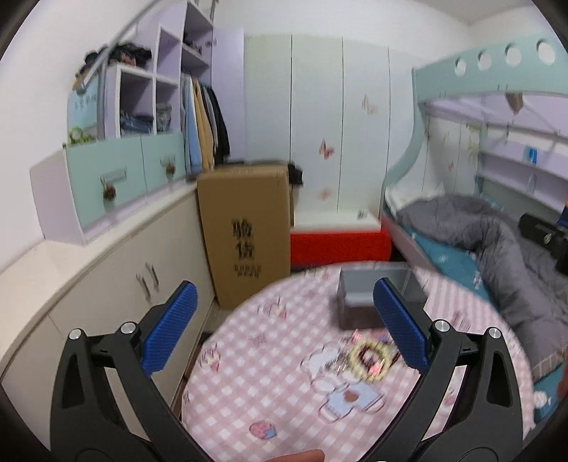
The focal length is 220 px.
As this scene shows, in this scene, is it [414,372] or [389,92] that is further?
[389,92]

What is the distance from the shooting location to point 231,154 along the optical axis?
4.931 ft

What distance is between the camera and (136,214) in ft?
2.251

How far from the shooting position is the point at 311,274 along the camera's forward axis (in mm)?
470

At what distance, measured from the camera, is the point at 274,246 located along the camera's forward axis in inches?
43.33

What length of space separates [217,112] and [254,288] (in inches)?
44.64

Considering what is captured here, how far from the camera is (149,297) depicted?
61.6 centimetres

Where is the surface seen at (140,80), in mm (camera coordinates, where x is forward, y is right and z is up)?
(645, -625, 604)

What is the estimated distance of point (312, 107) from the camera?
4.793ft

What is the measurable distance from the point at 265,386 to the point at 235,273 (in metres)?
0.960

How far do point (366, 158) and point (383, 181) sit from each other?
0.242 metres

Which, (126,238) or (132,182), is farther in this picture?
(132,182)

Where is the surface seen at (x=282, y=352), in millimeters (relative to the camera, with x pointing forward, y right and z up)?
(286, -5, -198)

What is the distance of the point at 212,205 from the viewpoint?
1.011 meters

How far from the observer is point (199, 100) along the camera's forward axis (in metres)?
1.030

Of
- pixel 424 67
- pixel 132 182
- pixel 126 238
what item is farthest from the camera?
pixel 424 67

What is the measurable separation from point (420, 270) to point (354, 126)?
4.466 feet

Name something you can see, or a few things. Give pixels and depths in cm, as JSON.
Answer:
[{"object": "box", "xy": [359, 295], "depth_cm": 39.1}]
